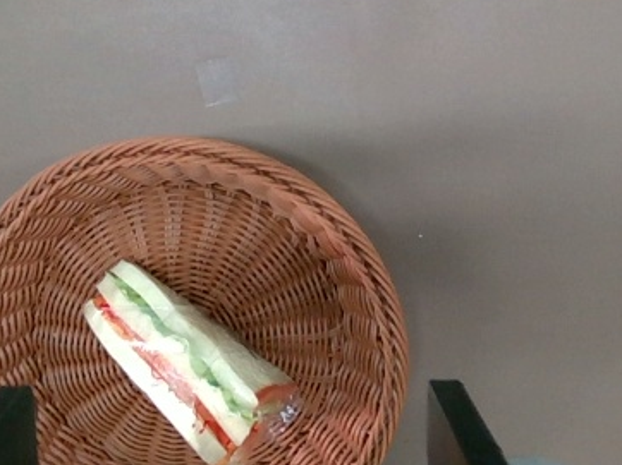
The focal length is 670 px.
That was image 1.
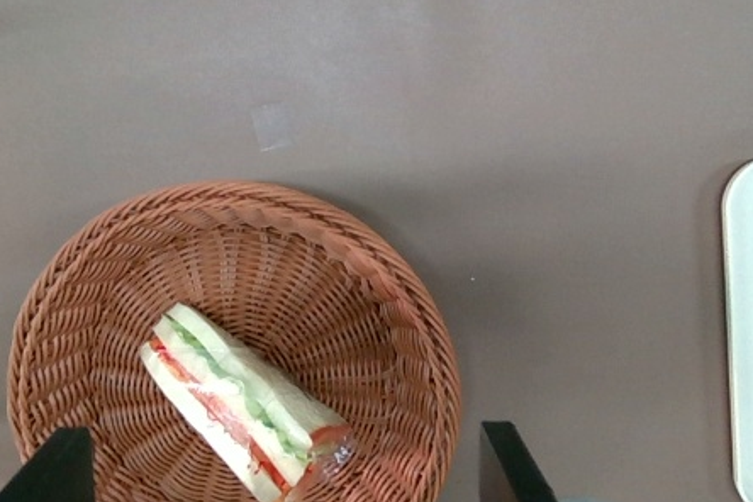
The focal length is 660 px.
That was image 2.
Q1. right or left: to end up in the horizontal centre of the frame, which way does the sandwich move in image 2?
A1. right

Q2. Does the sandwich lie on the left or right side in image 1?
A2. left

